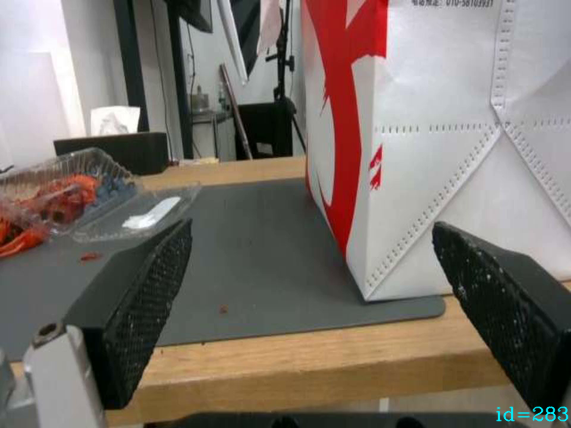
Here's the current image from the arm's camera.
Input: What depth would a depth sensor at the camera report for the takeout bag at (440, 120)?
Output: The takeout bag at (440, 120) sits about 19.8 cm away.
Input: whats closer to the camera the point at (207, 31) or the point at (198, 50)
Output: The closer one is the point at (207, 31).
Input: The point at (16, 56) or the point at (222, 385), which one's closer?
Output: the point at (222, 385)
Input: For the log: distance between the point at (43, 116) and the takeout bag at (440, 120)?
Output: Around 92.1 cm.
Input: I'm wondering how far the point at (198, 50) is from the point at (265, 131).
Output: It's about 80.4 cm.
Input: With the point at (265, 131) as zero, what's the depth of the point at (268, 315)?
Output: Estimated -250.7 cm.
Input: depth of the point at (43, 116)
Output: It's roughly 73.8 cm from the lens.
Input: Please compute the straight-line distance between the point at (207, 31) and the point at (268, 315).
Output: About 160.3 cm.
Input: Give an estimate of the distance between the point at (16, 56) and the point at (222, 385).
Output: That's roughly 87.9 cm.
